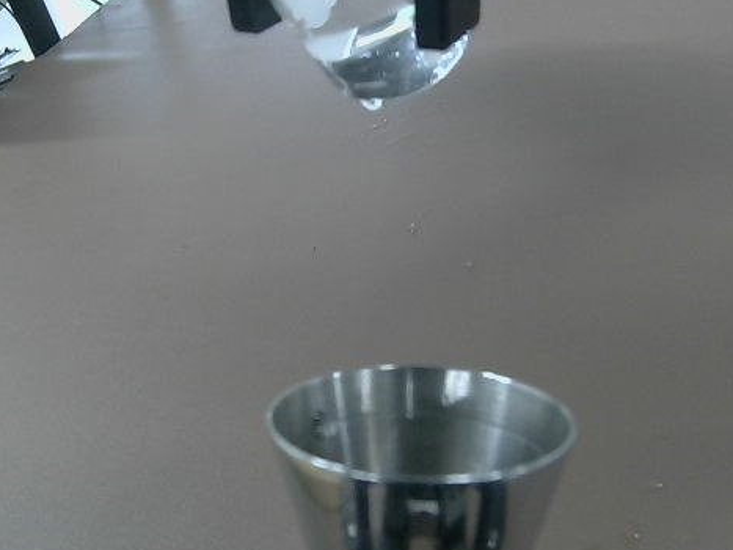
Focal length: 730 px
Is it pixel (390,131) or pixel (437,236) that's closer to the camera? pixel (437,236)
From the camera, how far is pixel (363,179), in inches? 21.0
quick check: pixel (223,25) or pixel (404,426) closer to cam? pixel (404,426)
camera to pixel (474,467) distance pls
Measure in inches. 4.9
What's the as-the-crow-flies distance from pixel (437,236) to pixel (474,467), in inches? 13.5
Depth estimate for pixel (537,21), please. Measure in inches. 28.3
